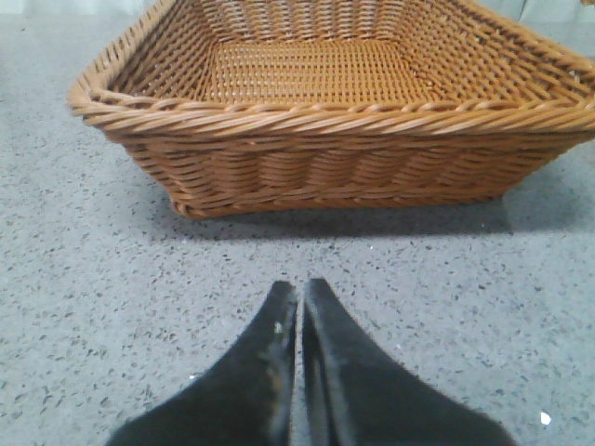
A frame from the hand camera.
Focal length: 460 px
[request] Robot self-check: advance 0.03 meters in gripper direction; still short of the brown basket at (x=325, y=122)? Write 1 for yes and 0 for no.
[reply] 1
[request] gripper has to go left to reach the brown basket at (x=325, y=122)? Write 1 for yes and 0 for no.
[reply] 0
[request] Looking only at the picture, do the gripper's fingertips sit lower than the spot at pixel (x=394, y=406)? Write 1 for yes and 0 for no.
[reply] 0
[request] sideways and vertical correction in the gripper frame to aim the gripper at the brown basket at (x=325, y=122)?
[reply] right: 0.012 meters; up: 0.040 meters
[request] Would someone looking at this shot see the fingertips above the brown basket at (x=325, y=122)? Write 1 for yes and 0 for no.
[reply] 0
